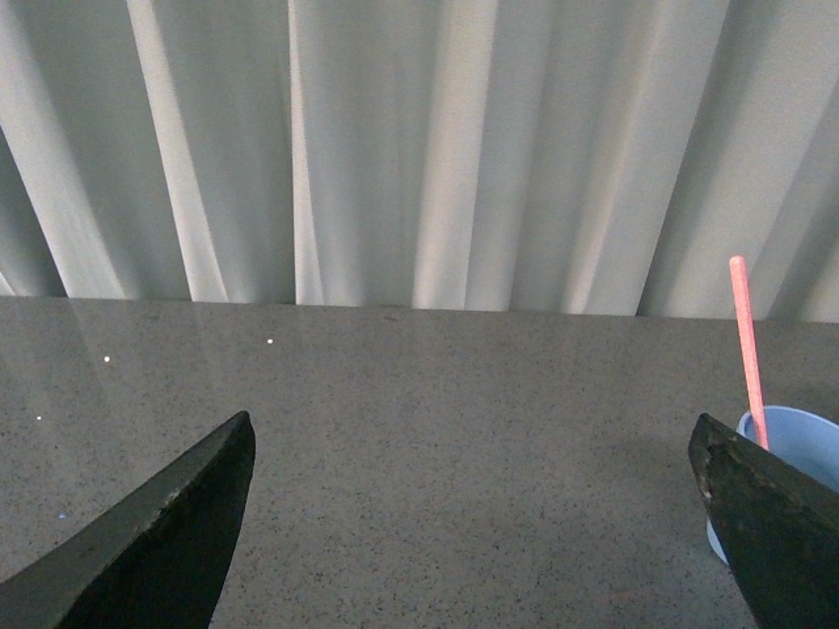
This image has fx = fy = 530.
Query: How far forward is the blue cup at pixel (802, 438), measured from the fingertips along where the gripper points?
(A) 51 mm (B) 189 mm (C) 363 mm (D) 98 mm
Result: B
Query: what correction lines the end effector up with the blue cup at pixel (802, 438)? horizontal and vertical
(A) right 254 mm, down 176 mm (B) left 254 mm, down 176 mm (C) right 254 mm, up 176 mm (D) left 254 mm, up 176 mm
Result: A
